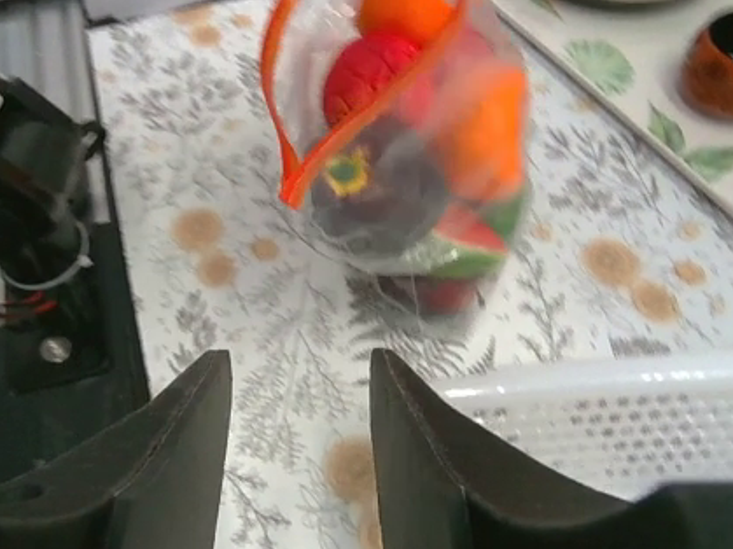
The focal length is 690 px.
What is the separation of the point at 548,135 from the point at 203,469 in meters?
0.516

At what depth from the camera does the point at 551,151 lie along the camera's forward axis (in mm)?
563

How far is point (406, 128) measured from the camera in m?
0.336

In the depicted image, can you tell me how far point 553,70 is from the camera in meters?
0.612

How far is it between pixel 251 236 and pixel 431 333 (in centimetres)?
15.1

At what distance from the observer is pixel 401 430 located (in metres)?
0.101

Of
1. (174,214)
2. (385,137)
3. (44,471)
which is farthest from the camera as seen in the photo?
(174,214)

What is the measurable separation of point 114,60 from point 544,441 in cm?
49.1

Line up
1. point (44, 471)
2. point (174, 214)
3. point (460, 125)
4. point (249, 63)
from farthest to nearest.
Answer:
point (249, 63)
point (174, 214)
point (460, 125)
point (44, 471)

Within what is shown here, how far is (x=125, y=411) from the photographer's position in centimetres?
43.6

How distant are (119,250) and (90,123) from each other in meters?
0.095

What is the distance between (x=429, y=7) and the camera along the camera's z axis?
33.6 centimetres

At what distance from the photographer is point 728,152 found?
560mm

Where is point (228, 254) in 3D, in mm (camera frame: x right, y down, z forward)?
(-102, -15, 500)

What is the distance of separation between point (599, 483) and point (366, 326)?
17.2cm

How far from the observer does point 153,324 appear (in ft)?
1.532

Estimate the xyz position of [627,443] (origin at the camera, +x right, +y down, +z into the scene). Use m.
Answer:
(0.138, 0.090, 0.377)

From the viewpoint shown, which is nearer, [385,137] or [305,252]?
[385,137]

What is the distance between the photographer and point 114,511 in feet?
0.209

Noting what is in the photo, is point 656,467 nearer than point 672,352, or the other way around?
point 656,467

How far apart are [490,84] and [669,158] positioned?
0.815 feet

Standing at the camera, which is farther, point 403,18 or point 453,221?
point 453,221

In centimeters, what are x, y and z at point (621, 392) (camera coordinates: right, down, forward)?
(12.3, 5.7, 34.4)
